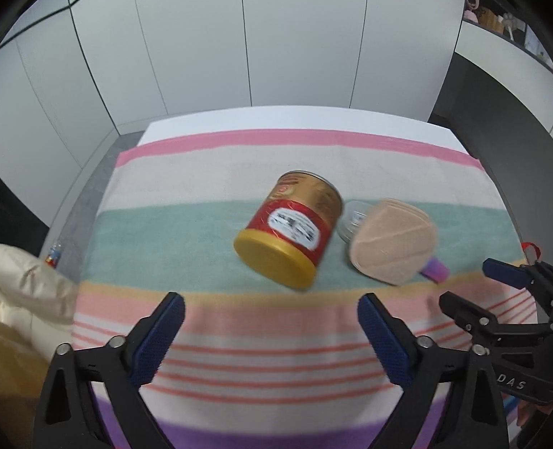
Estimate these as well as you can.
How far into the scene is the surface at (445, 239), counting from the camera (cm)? 17.8 cm
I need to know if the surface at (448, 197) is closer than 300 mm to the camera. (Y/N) Y
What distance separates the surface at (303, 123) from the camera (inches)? 10.6 in
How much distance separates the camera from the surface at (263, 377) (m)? 0.123 m
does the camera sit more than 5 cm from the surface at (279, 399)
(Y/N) Y
